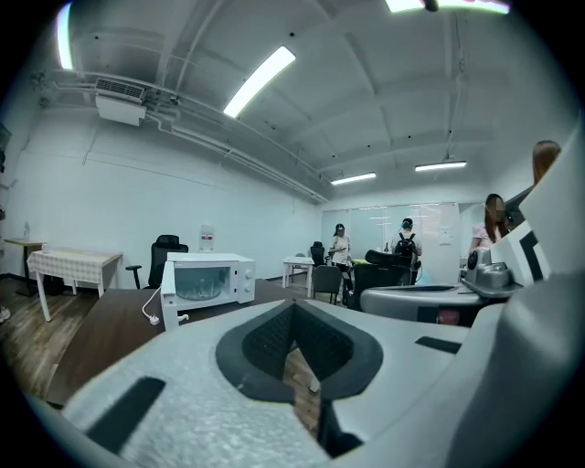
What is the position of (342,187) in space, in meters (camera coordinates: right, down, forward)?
(1.818, -1.604, 4.775)

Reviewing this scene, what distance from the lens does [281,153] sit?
3168mm

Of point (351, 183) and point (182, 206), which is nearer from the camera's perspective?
point (182, 206)

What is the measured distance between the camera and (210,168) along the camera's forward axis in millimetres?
2426

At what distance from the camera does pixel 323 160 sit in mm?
3976

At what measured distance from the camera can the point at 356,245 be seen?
4.238 meters

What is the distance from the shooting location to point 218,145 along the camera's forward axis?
2.103 m

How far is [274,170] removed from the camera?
2.992 meters

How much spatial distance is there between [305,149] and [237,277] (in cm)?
387.2

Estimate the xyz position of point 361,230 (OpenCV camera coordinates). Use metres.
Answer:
(2.229, -0.023, 4.203)

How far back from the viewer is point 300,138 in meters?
3.094

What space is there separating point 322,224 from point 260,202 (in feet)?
8.780

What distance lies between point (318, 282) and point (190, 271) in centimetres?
162.1

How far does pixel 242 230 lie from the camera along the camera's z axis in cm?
299.4

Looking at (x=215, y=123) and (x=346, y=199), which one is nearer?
(x=215, y=123)

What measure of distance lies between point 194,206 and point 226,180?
2.880 ft

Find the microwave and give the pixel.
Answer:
(206, 279)

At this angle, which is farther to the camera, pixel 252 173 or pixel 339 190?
pixel 339 190
